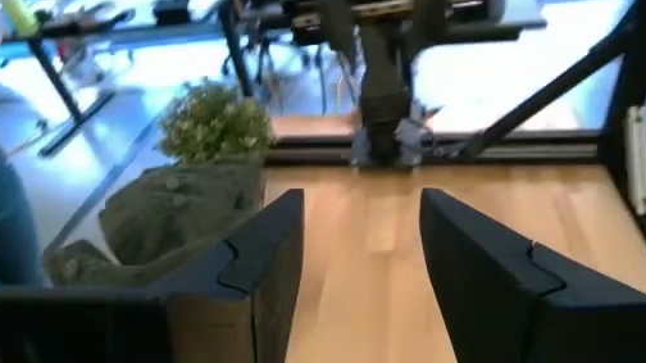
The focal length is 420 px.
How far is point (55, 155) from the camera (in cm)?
261.8
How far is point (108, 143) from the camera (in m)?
2.652
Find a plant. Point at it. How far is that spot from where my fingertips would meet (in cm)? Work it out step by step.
Where the fingertips would meet: pixel (352, 209), depth ≈ 11.0 cm
Plant: pixel (214, 125), depth ≈ 62.8 cm
Forward = object depth - fingertip depth = 62.8 - 11.0 = 51.8 cm
Right of the fingertips ≈ -16.0 cm
Down from the fingertips ≈ -3.6 cm
Total distance = √(forward² + right² + down²) = √(51.8² + (-16.0)² + (-3.6)²) = 54.3 cm
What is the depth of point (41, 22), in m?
2.162
